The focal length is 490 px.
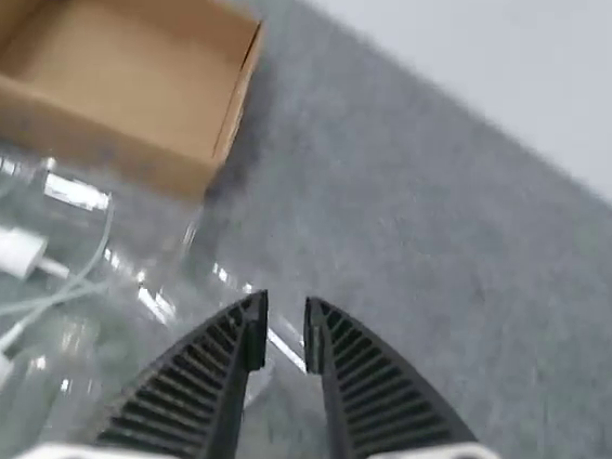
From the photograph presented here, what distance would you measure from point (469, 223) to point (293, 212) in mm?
190

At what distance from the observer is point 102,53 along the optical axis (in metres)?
0.384

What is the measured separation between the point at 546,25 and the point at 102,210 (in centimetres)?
44.0

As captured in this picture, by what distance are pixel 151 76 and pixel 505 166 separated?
15.22 inches

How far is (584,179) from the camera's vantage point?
0.570 m

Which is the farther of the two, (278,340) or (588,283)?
(588,283)

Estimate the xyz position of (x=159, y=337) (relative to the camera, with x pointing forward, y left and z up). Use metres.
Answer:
(0.292, 0.086, -0.063)

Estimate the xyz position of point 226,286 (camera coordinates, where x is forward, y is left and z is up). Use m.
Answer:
(0.324, 0.052, -0.037)

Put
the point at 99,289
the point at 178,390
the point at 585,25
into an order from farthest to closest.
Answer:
the point at 585,25 > the point at 99,289 > the point at 178,390

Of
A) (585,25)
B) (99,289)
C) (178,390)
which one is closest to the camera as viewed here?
(178,390)

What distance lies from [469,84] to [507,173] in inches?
4.25

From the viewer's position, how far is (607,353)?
451mm

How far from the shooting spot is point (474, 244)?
1.495 feet

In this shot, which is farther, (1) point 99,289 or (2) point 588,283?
(2) point 588,283

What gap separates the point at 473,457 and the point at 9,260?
0.275 metres

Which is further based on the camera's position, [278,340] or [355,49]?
[355,49]

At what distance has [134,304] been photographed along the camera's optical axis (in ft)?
0.970

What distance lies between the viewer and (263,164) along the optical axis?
39.2 centimetres

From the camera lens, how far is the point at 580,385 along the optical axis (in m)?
0.418

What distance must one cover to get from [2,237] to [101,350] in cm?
8.4

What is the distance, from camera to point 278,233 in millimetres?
362

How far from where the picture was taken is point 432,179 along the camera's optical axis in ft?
1.539

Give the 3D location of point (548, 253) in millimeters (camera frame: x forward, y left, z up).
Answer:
(487, -245, -25)
